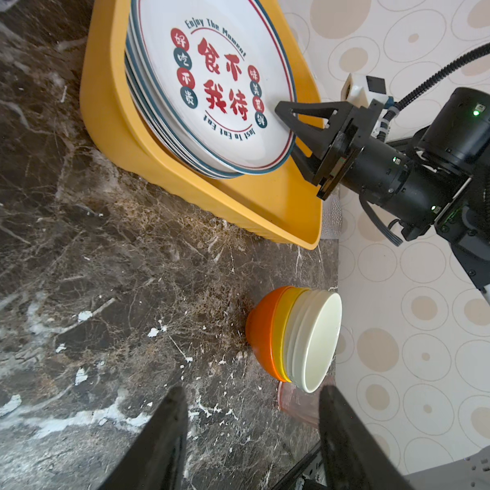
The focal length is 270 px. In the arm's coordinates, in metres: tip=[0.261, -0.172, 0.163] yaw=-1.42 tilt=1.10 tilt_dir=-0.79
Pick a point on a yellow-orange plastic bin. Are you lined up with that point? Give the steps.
Yellow-orange plastic bin: at (273, 205)
Going straight down, the gripper lands at: (41, 343)
Gap right in the picture ≈ 0.309 m
Gap up in the picture ≈ 0.143 m
Picture right, in the arm's axes = (cos(yaw), sin(yaw)) = (cos(-1.42), sin(-1.42)) = (0.150, -0.989)
Picture up, in the arm's axes = (-sin(yaw), cos(yaw)) = (0.989, 0.150)
Move = gap right * picture right + gap up * picture up = 0.309 * (0.150, -0.989) + 0.143 * (0.989, 0.150) = (0.188, -0.284) m
Target = tip + move = (0.261, -0.172) + (0.188, -0.284) = (0.449, -0.456) m
Length of the move = sqrt(0.188^2 + (-0.284)^2) = 0.341 m
Lined up (within 0.02 m)? 0.341 >= 0.02, so no
